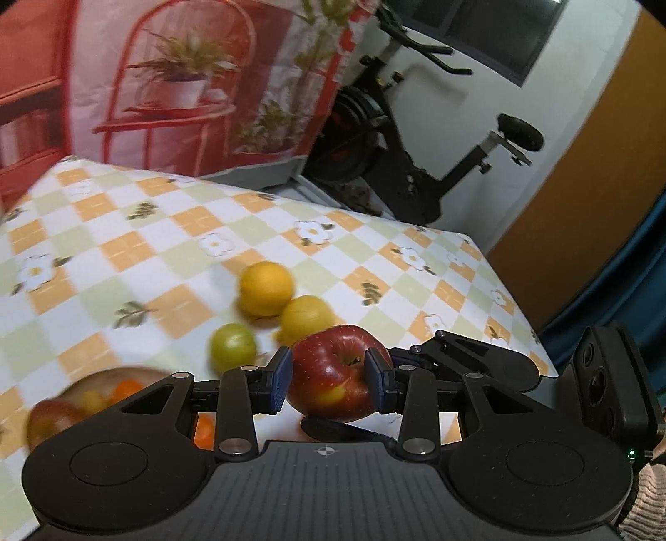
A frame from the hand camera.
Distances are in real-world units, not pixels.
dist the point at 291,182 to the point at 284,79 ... 0.58 m.
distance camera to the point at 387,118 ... 1.18 m.
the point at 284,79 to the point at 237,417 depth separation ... 0.82 m.
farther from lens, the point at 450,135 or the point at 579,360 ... The point at 450,135.
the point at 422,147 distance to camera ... 1.37 m.
